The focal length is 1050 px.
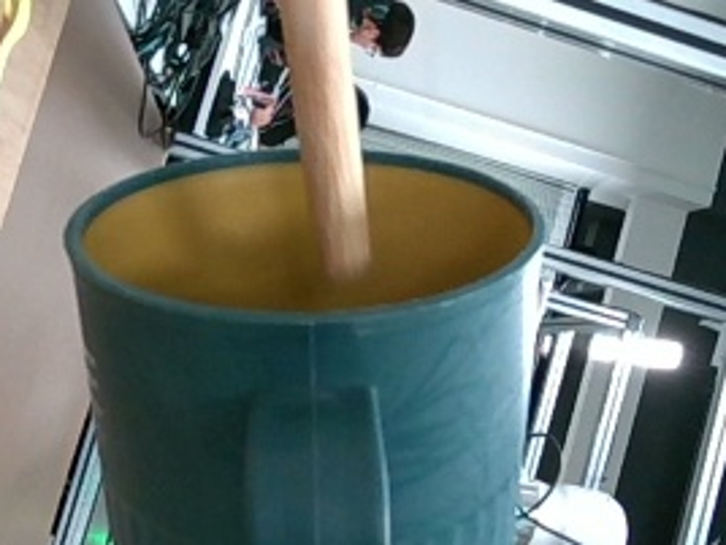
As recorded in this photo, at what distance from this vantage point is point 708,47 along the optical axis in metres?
0.772

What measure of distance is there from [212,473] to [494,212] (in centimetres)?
7.6

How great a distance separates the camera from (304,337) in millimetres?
142

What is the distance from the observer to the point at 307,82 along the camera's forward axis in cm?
16.0

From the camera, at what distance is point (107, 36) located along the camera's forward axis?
1.159m

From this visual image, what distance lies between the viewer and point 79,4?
1.016 metres

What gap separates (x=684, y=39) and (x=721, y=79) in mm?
42

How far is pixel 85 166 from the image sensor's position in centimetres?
126.7

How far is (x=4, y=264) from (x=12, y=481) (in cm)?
45.0

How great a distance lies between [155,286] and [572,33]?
63.5 cm

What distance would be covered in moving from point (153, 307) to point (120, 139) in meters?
1.321

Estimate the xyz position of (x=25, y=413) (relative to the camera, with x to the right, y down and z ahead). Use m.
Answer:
(-0.422, 0.176, 1.325)

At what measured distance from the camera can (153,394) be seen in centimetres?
15.5

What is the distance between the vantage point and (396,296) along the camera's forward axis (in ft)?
0.682

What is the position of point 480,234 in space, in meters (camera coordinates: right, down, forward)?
(0.023, -0.007, 0.201)

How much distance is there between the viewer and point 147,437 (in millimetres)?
159

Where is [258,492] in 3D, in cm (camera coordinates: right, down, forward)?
(-1.3, 2.7, 13.0)

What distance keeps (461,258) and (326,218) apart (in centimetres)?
3.6
